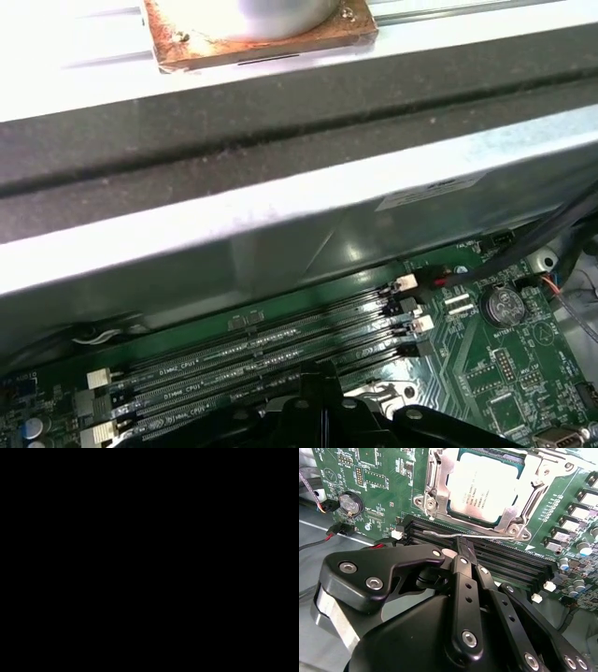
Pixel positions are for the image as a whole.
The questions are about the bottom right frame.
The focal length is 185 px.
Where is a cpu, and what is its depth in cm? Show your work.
Pixel: (486, 488)
Edge pixels: (450, 478), (514, 497)
Size in the image = sqrt((514 - 450)^2 + (497 - 478)^2) = 67 px
Real size ≈ 4.7 cm
Depth = focal length * real size / size in the image = 185 * 4.7 / 67 = 13.0 cm
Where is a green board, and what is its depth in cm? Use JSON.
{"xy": [378, 495], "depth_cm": 16.4}
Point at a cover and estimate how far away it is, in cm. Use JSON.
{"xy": [438, 481], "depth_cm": 13.4}
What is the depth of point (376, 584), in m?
0.073
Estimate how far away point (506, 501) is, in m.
0.131
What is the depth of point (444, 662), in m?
0.060
